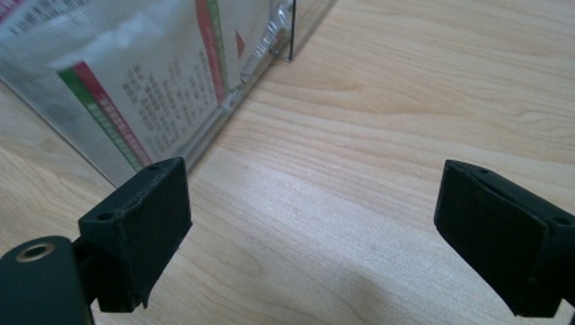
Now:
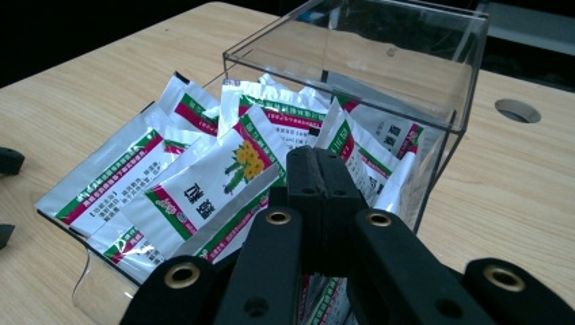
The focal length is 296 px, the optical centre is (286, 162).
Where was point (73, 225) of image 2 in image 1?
out of view
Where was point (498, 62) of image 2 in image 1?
out of view
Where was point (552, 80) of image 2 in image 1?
out of view
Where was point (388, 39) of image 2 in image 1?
out of view
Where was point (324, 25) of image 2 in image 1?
out of view
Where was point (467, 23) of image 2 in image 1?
out of view
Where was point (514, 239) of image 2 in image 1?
[421, 57]
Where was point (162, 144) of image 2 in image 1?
out of view
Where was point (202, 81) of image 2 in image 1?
out of view
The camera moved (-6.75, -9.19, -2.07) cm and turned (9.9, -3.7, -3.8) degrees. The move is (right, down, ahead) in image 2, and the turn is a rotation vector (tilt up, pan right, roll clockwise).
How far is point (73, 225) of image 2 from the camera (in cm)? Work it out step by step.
In image 1: out of view, so can't triangulate
Estimated depth ≈ 12.9 cm
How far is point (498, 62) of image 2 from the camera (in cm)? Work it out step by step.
In image 1: out of view, so can't triangulate
Estimated depth ≈ 175.7 cm
